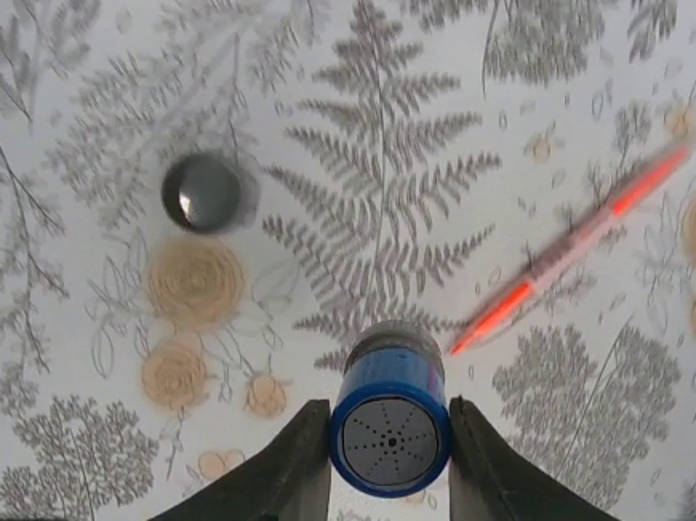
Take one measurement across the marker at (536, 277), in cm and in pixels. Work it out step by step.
Real size ≈ 14.6 cm
Edges: (453, 354), (689, 138)
Size in the image = sqrt((689 - 453)^2 + (354 - 138)^2) = 320 px
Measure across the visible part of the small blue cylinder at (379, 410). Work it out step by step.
Real size ≈ 2.4 cm
Edges: (333, 413), (445, 406)
Size in the image = sqrt((445 - 333)^2 + (413 - 406)^2) = 112 px
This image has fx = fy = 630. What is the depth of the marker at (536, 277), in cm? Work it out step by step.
Distance = focal length * real size / size in the image = 630 * 14.6 / 320 = 28.7 cm
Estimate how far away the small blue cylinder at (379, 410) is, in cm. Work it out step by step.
Distance = focal length * real size / size in the image = 630 * 2.4 / 112 = 13.5 cm
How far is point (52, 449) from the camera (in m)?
0.265
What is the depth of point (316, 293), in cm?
27.1
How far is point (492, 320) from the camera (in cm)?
27.4
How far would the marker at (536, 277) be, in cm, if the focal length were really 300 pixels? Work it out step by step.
Distance = focal length * real size / size in the image = 300 * 14.6 / 320 = 13.7 cm
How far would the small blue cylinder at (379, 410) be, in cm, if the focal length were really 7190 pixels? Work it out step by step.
Distance = focal length * real size / size in the image = 7190 * 2.4 / 112 = 154.1 cm
